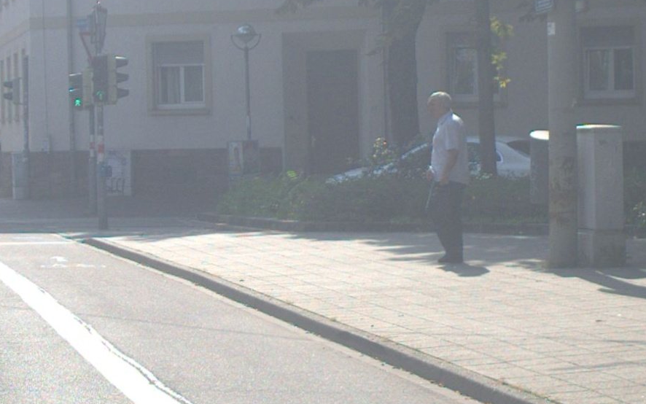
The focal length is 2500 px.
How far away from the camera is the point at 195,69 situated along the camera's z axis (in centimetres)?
5684

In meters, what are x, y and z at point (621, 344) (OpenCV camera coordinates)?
(1.92, 0.91, 16.23)

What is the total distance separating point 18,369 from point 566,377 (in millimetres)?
3717

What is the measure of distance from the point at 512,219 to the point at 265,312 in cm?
996

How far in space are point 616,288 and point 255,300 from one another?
3.65 m

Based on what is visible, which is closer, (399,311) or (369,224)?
(399,311)

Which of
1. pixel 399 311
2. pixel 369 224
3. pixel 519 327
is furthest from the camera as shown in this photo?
pixel 369 224

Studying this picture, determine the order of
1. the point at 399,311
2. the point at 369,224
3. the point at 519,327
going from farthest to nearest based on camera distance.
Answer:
the point at 369,224 → the point at 399,311 → the point at 519,327

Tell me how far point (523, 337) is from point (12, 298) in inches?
277

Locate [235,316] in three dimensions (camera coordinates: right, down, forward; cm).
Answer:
(-73, 94, 2081)

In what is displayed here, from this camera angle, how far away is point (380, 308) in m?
20.3

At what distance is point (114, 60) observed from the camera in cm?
5181

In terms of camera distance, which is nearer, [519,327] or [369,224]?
[519,327]

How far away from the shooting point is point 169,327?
19614mm

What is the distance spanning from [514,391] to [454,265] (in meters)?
11.0

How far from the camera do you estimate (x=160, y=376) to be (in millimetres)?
15849

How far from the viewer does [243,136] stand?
56160mm

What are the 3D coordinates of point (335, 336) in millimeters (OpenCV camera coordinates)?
(97, 1024, 19167)

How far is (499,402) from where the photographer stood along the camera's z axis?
14587 millimetres

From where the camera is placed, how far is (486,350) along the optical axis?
53.8ft

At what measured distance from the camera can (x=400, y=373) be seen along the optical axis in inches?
637

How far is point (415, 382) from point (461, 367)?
13.8 inches
